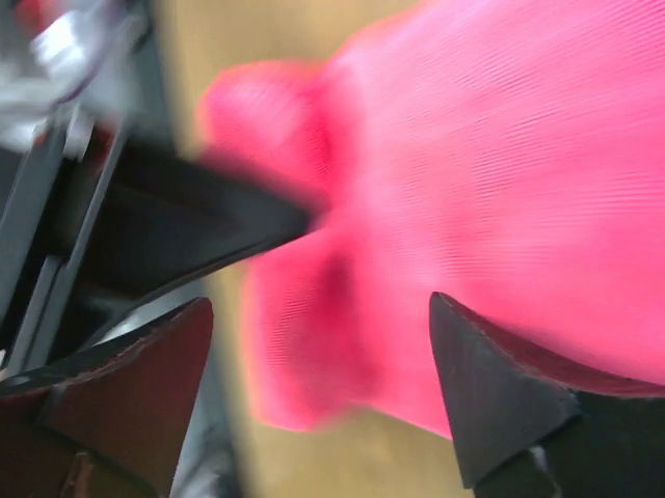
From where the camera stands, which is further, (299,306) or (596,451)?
(299,306)

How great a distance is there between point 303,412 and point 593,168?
0.468 ft

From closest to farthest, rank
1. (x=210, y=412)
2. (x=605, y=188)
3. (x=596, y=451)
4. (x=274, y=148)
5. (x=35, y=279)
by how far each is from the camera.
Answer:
(x=596, y=451)
(x=605, y=188)
(x=35, y=279)
(x=274, y=148)
(x=210, y=412)

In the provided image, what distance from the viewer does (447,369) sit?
12.9 centimetres

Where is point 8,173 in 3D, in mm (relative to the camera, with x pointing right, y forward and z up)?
(-121, 150, 29)

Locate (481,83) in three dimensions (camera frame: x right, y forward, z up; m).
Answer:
(0.045, 0.125, 0.052)

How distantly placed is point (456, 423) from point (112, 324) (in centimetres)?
12.7

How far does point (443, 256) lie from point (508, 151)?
0.140 feet

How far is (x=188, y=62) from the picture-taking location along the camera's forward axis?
0.985 ft

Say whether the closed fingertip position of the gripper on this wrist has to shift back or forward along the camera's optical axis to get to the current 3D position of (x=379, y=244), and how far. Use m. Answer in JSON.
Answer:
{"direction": "forward", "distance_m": 0.022}

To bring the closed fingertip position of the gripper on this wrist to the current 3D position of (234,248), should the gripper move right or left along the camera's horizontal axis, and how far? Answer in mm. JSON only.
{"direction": "left", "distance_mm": 37}

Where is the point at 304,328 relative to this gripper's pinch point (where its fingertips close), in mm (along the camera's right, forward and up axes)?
(-8, 29, -14)

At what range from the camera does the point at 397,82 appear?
150 millimetres

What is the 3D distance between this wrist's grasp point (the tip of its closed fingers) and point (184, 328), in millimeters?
48

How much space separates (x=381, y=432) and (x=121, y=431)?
137mm

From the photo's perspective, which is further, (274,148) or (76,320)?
(274,148)

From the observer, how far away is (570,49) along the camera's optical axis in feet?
0.345

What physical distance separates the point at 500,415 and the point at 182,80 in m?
0.321

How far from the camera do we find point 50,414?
0.065 meters

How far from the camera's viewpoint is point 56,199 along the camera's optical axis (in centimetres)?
14.7

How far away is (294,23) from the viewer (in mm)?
195

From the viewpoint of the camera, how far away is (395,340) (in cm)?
17.4

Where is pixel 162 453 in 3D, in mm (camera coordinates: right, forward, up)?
(-45, 107, -53)

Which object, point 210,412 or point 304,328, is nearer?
point 304,328

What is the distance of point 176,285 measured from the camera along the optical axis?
0.546ft

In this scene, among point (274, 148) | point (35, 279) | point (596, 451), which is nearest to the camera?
point (596, 451)

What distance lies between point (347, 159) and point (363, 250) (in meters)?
0.040
